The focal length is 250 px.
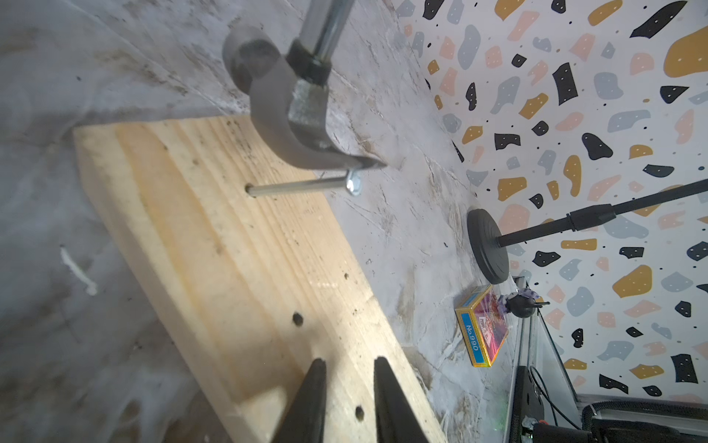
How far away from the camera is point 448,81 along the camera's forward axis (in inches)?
19.27

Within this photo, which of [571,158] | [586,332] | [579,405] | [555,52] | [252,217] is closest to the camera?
[252,217]

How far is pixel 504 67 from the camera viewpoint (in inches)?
17.23

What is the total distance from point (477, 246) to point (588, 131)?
272 millimetres

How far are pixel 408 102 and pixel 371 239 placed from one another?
0.784ft

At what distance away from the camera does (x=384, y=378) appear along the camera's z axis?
0.268ft

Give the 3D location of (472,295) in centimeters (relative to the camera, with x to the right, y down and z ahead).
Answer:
(15.0, 7.5, 30.3)

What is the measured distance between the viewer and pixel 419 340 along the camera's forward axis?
21.7 cm

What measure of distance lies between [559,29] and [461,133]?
7.40 inches

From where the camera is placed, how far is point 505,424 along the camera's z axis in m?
0.285

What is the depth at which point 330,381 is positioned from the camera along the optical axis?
0.101 metres

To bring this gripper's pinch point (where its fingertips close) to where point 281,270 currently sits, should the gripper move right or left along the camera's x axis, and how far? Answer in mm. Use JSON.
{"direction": "left", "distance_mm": 28}

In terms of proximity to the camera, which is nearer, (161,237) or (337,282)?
(161,237)

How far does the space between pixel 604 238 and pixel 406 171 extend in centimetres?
42.1

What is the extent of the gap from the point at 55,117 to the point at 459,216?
1.275 ft

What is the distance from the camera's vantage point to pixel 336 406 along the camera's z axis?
0.099 meters

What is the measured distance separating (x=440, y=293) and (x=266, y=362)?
22.0 centimetres

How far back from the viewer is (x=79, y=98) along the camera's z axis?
10.4 centimetres

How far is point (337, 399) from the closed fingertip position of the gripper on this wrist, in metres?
0.015

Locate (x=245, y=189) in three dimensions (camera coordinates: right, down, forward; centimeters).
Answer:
(-4.2, -1.5, 10.1)

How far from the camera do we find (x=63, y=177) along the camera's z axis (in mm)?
94

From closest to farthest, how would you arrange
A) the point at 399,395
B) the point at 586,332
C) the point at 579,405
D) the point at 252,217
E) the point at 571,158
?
the point at 399,395
the point at 252,217
the point at 571,158
the point at 586,332
the point at 579,405

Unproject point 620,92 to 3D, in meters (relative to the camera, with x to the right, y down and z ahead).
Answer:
(0.408, -0.194, 0.374)

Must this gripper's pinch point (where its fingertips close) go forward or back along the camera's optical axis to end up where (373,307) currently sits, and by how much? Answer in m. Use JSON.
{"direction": "forward", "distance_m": 0.037}

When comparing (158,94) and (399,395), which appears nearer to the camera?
(399,395)

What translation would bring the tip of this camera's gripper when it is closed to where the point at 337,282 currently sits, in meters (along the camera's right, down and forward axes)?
(-0.006, -0.027, 0.024)

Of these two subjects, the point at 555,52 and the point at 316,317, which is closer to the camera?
the point at 316,317
